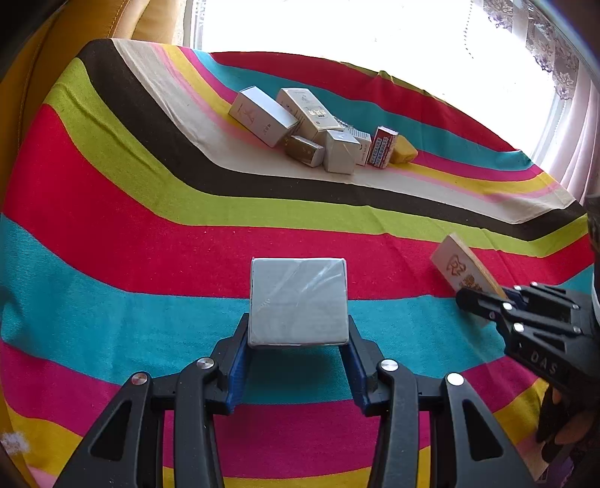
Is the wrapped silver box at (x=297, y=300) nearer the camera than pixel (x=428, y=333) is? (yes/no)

Yes.

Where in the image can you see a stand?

I can't find the stand in this picture.

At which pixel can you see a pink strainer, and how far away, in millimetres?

I'd need a view that shows the pink strainer, and this one doesn't.

